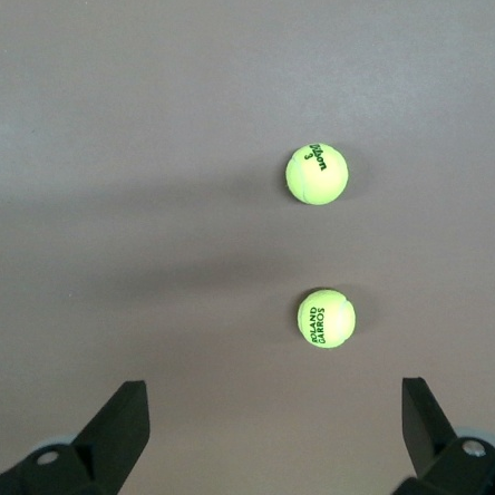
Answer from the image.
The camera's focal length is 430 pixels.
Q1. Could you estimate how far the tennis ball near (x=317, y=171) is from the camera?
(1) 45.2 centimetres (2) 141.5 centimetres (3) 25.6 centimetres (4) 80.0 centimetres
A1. 1

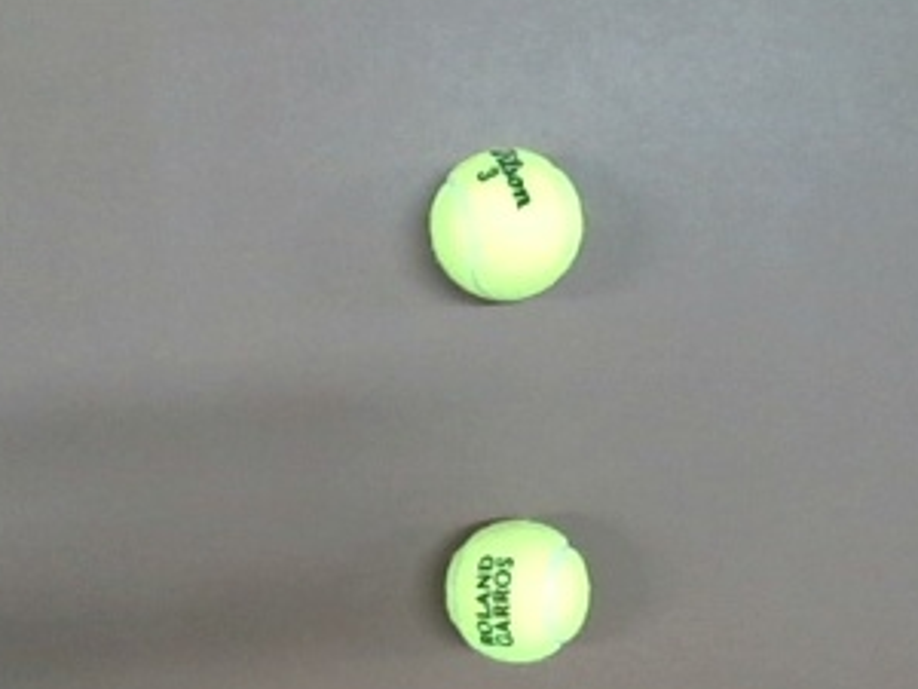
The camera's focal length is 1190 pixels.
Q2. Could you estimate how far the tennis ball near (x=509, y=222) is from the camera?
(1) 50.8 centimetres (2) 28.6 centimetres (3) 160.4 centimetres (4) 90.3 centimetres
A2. 1

